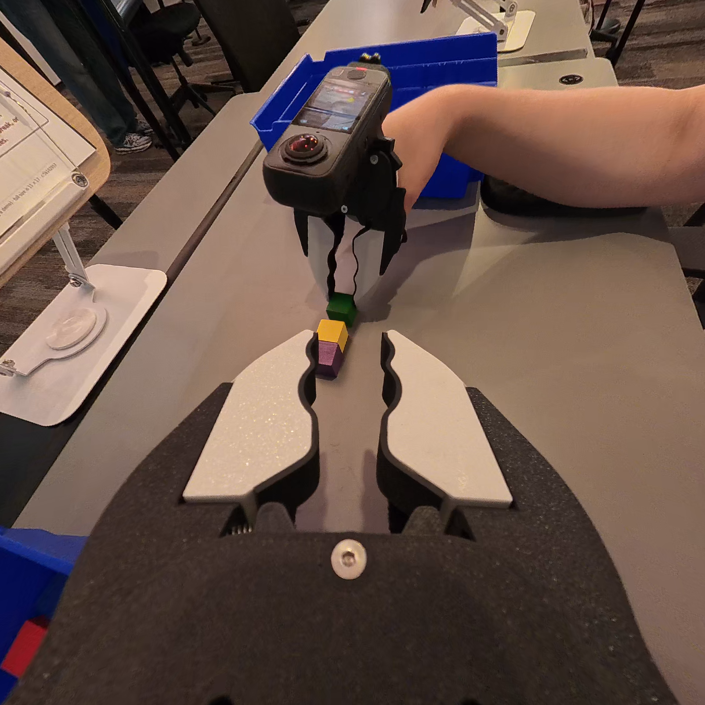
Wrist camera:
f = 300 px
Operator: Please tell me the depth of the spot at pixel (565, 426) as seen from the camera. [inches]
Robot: 9.4 inches
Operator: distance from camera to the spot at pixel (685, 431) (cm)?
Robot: 22.4 centimetres
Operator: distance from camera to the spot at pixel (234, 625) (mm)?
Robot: 42 millimetres
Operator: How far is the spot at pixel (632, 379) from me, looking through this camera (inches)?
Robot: 9.8 inches
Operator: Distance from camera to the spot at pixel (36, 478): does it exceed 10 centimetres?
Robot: yes
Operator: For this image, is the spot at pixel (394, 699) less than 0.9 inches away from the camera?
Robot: no
